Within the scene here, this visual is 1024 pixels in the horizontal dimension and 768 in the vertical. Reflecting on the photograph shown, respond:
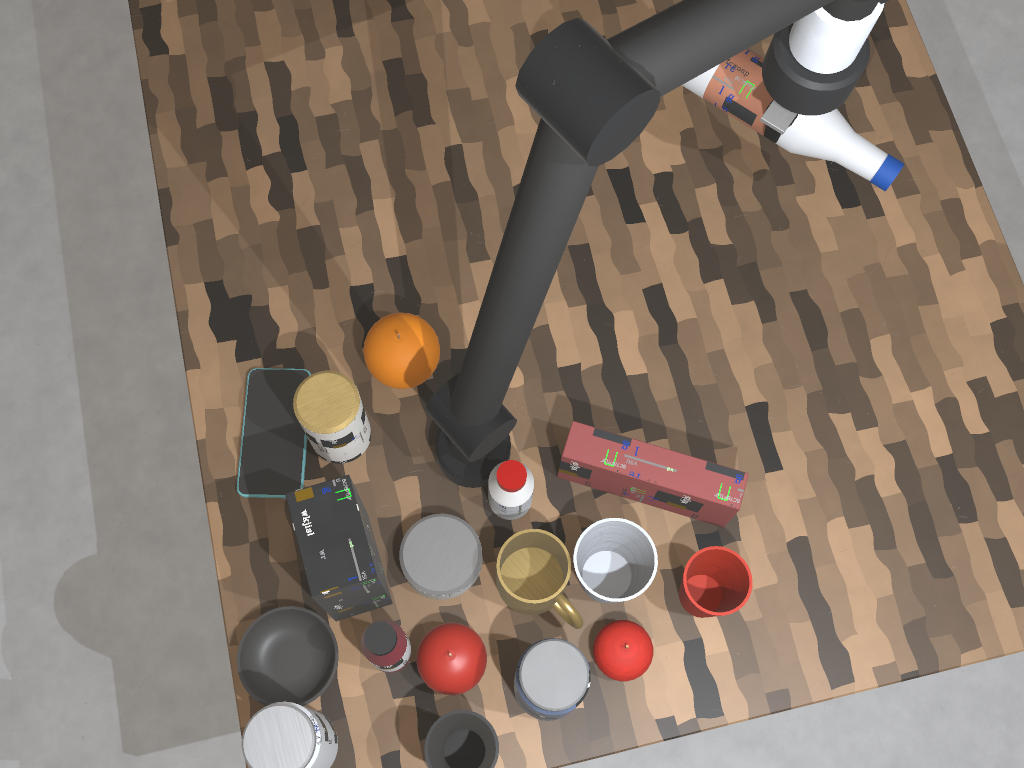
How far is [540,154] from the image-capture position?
2.457 feet

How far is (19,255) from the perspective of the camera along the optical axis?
2.224 metres

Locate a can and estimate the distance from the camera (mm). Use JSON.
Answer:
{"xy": [441, 556], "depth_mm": 1175}

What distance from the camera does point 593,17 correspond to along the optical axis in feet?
4.699

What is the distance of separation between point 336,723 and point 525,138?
0.700m

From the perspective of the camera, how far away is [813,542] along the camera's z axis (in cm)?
122.1

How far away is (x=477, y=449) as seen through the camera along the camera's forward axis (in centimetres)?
109.5

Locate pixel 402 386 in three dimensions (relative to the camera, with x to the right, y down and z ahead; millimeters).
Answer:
(-117, 3, 1229)

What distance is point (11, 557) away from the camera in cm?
203.4

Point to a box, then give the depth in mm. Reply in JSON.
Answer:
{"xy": [652, 475], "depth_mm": 1152}

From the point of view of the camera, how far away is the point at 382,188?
4.429 ft

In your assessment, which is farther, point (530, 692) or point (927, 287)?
point (927, 287)

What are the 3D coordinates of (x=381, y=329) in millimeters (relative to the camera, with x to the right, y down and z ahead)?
(-138, -58, 1216)

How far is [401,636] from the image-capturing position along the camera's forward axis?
1092 mm

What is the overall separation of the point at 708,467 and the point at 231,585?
0.508 metres

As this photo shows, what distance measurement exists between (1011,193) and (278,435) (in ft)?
5.578

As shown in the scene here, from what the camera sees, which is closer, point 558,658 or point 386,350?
point 558,658

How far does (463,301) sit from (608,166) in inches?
9.61

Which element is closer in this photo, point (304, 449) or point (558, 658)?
point (558, 658)
